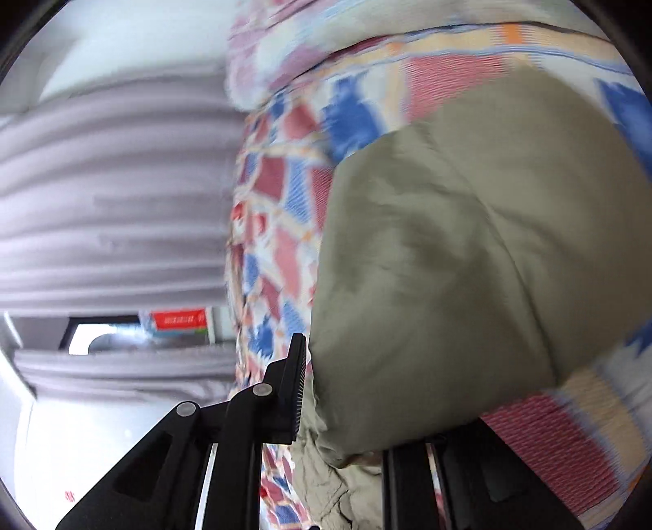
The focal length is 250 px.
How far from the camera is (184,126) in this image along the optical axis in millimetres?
682

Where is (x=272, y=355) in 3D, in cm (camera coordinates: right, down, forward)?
(-12.9, 20.6, 65.3)

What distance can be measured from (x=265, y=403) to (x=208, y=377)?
1500 millimetres

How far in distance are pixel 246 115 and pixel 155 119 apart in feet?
1.150

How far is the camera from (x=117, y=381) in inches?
40.71

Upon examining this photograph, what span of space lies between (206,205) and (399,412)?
3.189 feet

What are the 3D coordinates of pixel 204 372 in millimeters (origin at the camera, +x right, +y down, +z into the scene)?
(-677, 550, 1296)

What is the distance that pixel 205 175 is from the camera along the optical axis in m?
0.809

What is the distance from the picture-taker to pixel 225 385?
129.4cm

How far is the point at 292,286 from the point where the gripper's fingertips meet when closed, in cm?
31.8

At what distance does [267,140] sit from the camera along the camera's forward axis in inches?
20.77

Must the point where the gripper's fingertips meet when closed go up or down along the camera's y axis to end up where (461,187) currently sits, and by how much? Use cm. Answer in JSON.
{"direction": "up", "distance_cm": 8.3}

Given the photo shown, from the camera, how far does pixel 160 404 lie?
3.840 feet

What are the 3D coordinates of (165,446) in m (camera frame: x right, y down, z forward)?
(-0.045, 0.048, 0.050)

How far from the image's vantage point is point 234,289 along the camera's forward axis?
2.910 feet

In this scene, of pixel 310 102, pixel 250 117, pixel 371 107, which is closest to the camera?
pixel 371 107

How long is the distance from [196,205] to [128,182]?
29.9 cm

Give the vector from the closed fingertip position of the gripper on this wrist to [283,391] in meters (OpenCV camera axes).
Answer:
(-0.013, 0.001, -0.052)

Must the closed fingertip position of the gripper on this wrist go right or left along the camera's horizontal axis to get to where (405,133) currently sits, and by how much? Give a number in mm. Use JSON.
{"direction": "right", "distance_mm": 58}

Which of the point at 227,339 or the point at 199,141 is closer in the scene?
the point at 199,141

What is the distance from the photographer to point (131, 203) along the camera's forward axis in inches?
28.15

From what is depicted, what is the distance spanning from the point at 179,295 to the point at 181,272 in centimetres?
12.7

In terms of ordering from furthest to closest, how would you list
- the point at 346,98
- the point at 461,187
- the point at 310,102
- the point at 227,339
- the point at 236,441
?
1. the point at 227,339
2. the point at 310,102
3. the point at 346,98
4. the point at 461,187
5. the point at 236,441

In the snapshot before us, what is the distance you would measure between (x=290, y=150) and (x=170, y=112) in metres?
0.654

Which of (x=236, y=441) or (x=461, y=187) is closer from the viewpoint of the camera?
(x=236, y=441)

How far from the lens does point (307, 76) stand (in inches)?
12.13
